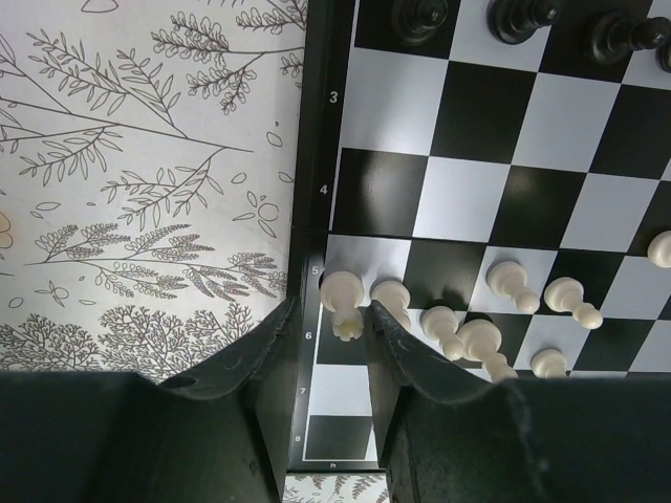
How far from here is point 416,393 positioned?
64mm

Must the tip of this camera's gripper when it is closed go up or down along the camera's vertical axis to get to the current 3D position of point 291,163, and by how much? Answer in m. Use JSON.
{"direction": "up", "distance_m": 0.055}

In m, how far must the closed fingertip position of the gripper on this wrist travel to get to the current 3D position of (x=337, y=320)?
0.006

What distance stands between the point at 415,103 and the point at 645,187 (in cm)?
10.1

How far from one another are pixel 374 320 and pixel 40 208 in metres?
0.138

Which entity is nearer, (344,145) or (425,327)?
(344,145)

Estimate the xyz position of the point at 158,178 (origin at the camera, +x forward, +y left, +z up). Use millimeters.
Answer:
(157, 69, 30)

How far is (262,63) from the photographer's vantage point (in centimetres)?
14.3

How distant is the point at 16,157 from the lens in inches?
5.88

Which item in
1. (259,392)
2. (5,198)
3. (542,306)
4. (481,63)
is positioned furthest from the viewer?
(542,306)

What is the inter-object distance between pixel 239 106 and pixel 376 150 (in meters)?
0.053

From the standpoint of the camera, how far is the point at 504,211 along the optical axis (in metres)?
0.159

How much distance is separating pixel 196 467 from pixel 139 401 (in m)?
0.019

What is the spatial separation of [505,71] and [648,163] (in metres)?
0.071

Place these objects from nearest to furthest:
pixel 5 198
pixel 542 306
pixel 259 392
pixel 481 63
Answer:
pixel 259 392
pixel 481 63
pixel 5 198
pixel 542 306

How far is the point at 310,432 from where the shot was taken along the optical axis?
0.663ft

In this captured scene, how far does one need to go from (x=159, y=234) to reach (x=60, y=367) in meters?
0.088

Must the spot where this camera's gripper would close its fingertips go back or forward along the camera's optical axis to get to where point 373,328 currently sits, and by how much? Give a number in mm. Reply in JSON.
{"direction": "back", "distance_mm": 35}

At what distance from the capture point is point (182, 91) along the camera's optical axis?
0.475 feet

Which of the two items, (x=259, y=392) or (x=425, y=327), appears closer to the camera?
(x=259, y=392)

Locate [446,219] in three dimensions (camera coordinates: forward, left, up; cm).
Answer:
(15.8, -4.2, 1.4)

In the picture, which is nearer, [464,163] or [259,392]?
[259,392]

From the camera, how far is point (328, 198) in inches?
5.92

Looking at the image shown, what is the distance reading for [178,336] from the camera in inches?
7.48

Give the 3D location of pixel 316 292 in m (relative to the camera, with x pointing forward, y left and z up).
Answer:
(0.167, 0.009, -0.015)

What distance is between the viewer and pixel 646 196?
16.1cm

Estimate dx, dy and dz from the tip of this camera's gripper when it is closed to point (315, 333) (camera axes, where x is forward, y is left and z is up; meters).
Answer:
(0.027, 0.008, -0.014)
